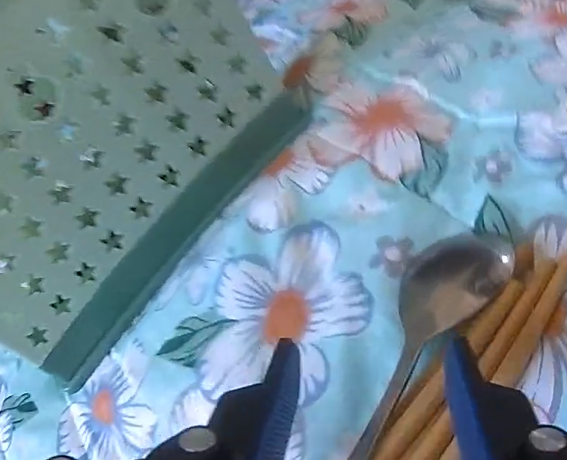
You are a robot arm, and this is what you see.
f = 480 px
Report the depth value at the spot at (231, 146).
A: 40 centimeters
B: 22 centimeters
C: 75 centimeters
B
In this picture, how far from the camera is the spot at (142, 400)?
A: 17 centimeters
B: 4 centimeters
C: 8 centimeters
A
If I'm looking through this camera, how far away is the spot at (450, 281)?
A: 38 centimeters
B: 9 centimeters
C: 24 centimeters
D: 15 centimeters
D
What's the range from the camera to the spot at (314, 155)?
A: 21 centimeters
B: 40 centimeters
A
How far does the spot at (233, 173) lie from the point of view of this shot?
A: 42 centimeters
B: 11 centimeters
C: 22 centimeters
D: 6 centimeters
C
How distant is the spot at (358, 138) from the spot at (142, 400)?
A: 14 centimeters
B: 5 centimeters
C: 9 centimeters
A
i need the depth for the spot at (241, 188)
A: 39 centimeters
B: 21 centimeters
C: 11 centimeters
D: 73 centimeters
B
